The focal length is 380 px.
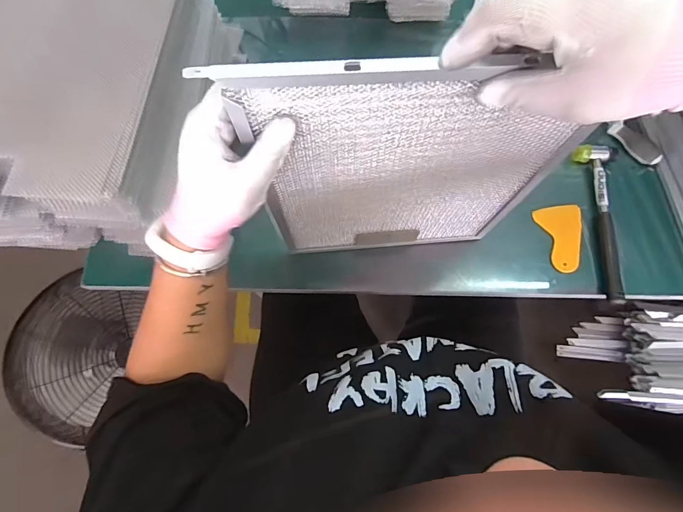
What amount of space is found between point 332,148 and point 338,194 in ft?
0.299

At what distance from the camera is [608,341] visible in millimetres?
690

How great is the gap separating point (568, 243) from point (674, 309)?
229 mm

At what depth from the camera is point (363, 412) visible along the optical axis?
29.1 centimetres

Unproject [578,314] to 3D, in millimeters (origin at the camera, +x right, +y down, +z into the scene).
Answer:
(437, 108, 710)

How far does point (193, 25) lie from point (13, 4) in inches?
8.68

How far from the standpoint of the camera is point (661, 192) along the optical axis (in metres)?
0.591

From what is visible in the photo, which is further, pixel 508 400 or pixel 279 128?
pixel 508 400

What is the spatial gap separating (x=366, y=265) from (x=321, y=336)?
0.713 feet

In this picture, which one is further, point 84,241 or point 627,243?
point 627,243

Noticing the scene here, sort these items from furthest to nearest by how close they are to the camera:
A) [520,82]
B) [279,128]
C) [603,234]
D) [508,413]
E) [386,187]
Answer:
[603,234], [386,187], [508,413], [279,128], [520,82]

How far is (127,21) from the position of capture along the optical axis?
1.835ft

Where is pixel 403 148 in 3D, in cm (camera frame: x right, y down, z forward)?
(5.2, -9.0, 32.3)

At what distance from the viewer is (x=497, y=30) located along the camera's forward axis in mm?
190

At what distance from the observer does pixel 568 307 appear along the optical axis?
717 mm

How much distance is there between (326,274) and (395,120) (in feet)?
1.187

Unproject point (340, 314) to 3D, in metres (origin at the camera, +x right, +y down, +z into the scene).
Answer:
(-0.001, 0.117, 0.772)

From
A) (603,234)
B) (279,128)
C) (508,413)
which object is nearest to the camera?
(279,128)

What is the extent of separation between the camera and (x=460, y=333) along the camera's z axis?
697 millimetres

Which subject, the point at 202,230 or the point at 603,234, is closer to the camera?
the point at 202,230

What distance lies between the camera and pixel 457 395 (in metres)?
0.323

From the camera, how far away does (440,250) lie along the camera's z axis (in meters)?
0.577
